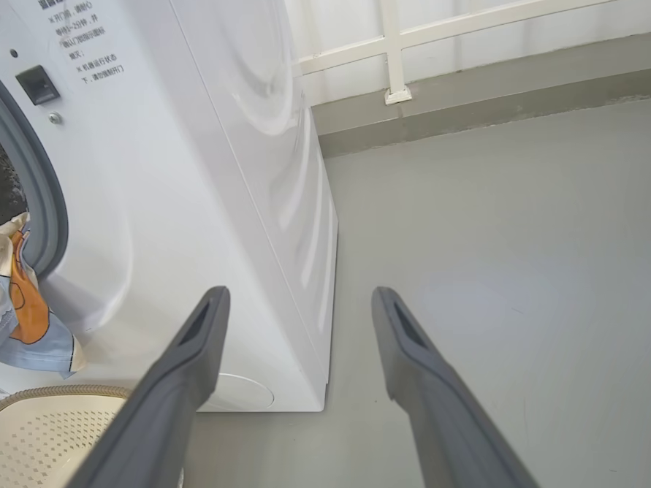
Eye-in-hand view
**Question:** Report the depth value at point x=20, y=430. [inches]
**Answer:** 17 inches

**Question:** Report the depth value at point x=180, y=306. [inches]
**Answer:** 13 inches

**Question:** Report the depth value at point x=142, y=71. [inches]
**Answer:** 7 inches

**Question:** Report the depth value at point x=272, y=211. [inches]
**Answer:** 13 inches

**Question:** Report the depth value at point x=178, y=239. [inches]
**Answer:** 10 inches

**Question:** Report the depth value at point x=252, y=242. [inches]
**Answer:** 11 inches

